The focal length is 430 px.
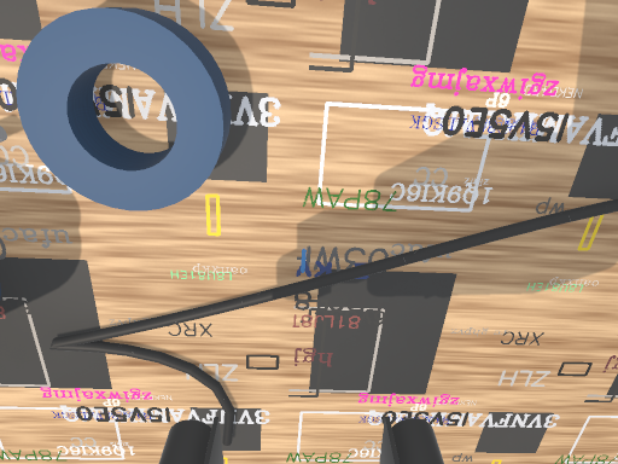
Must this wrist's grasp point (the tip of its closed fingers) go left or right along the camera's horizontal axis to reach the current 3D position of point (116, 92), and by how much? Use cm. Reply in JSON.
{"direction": "left", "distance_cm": 6.2}

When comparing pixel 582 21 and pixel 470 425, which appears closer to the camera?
pixel 582 21

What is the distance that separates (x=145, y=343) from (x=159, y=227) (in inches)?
2.35

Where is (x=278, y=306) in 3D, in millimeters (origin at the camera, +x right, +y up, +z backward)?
(-13, -32, -187)

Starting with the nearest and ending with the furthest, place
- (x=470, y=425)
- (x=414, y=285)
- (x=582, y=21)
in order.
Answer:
(x=582, y=21) → (x=414, y=285) → (x=470, y=425)

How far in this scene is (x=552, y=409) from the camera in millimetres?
224

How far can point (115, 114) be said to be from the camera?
5.82 inches

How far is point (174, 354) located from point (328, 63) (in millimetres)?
141

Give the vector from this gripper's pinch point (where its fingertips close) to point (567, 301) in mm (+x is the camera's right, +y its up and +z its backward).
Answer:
(117, 31, -67)

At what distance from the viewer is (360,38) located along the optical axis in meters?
0.14

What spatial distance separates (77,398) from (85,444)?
3.3 cm

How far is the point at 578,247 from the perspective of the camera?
0.588ft

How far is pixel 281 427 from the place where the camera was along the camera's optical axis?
0.22m

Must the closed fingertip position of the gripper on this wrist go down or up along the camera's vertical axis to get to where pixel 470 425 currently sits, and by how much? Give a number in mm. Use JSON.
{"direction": "down", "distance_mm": 40}

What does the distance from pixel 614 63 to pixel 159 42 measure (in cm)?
14.7

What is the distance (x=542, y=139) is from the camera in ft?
0.52

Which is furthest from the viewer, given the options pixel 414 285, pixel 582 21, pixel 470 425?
pixel 470 425

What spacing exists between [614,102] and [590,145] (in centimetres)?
1.6

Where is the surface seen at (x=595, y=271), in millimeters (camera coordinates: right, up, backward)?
(122, -17, -185)

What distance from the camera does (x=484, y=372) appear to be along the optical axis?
210 millimetres

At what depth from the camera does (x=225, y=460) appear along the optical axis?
9.18 inches

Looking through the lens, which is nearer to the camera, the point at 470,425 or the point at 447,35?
the point at 447,35

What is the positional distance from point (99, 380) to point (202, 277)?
0.08 m

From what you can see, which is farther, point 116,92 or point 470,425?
point 470,425

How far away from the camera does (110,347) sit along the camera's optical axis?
0.621 feet

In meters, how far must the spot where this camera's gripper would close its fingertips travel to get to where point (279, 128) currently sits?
0.10

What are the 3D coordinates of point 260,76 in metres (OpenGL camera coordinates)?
(-0.016, 0.051, -0.144)
